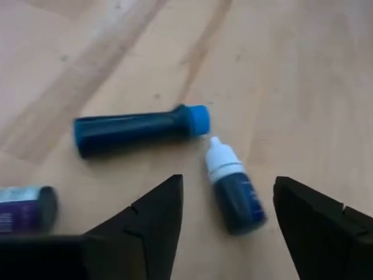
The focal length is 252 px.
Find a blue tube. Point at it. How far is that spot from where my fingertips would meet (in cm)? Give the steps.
Where the fingertips would meet: pixel (228, 183), depth ≈ 10.9 cm
Blue tube: pixel (140, 128), depth ≈ 12.7 cm
Forward = object depth - fingertip depth = 12.7 - 10.9 = 1.8 cm
Right of the fingertips ≈ -4.3 cm
Down from the fingertips ≈ -2.5 cm
Total distance = √(forward² + right² + down²) = √(1.8² + (-4.3)² + (-2.5)²) = 5.3 cm
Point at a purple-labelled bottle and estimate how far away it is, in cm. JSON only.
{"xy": [4, 210], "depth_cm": 9.3}
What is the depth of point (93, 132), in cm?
11.9
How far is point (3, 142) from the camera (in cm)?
12.4
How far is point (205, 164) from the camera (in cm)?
13.9
